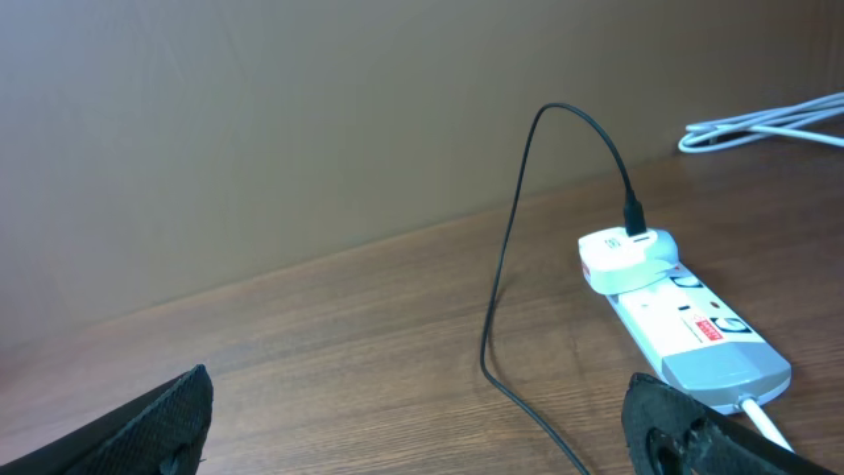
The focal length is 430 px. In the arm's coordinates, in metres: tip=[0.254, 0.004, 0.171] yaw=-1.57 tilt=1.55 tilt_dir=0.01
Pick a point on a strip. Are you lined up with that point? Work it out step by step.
Strip: pixel (687, 321)
Spot straight below the gripper: below the picture
Error right in the picture ≈ 0.143 m
Error up in the picture ≈ 0.171 m
Picture right, in the arm's axes = (cos(yaw), sin(yaw)) = (cos(-1.57), sin(-1.57)) = (0.001, -1.000)
Picture up, in the arm's axes = (-sin(yaw), cos(yaw)) = (1.000, 0.001)
Move = error right × picture right + error up × picture up = 0.143 × (0.001, -1.000) + 0.171 × (1.000, 0.001) = (0.171, -0.143) m
New position = tip + move = (0.254, 0.004) + (0.171, -0.143) = (0.425, -0.139) m
Length of the move = √(0.171² + (-0.143)²) = 0.223 m
Lined up (within 0.02 m)? 0.223 ≥ 0.02, so no
